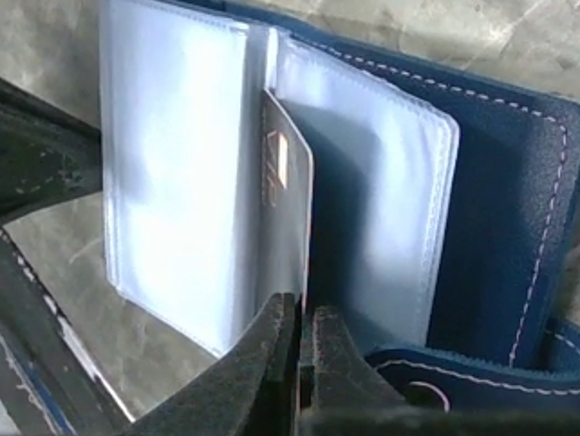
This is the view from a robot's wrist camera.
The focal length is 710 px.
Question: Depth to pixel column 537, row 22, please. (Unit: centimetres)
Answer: 12

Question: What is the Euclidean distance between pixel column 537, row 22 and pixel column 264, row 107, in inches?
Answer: 3

